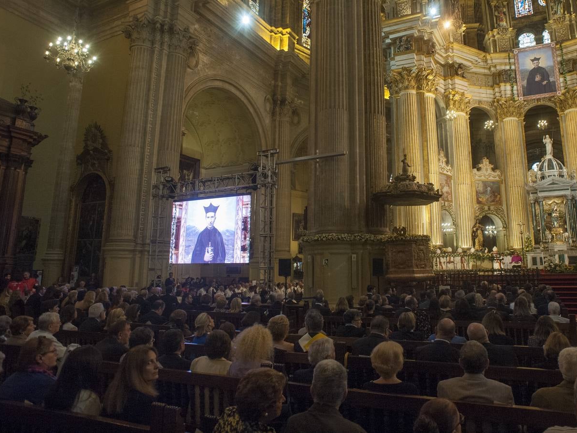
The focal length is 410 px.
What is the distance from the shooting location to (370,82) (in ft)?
40.4

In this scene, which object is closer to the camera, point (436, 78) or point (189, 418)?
point (189, 418)

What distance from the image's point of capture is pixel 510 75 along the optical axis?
26.6 metres

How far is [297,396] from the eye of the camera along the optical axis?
8.60 feet

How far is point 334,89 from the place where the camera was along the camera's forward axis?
38.0ft

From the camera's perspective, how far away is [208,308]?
7.92 m

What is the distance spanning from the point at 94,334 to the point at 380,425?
340 cm

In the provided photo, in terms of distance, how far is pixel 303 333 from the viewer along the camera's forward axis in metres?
4.89

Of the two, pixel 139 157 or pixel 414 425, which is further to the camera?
pixel 139 157

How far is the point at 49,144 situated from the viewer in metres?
16.8

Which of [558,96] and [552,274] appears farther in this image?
[558,96]

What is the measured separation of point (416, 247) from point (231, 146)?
15.0 metres

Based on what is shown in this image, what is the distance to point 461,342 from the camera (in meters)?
4.48

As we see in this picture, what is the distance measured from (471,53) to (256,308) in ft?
85.8

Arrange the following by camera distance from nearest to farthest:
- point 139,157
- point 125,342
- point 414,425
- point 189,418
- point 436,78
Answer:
point 414,425 → point 189,418 → point 125,342 → point 139,157 → point 436,78

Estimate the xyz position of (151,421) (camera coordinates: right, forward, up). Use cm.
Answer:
(-57, 169, -85)

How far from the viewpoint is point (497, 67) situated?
88.8ft

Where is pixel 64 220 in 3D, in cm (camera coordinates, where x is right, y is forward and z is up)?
(-928, 1681, -17)

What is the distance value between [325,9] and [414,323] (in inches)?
417

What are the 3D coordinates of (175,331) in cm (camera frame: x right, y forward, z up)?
(-96, 347, -98)

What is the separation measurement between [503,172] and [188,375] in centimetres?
2743

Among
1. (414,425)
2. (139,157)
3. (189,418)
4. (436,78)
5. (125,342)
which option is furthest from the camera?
(436,78)

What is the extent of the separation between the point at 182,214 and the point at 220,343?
1143 cm
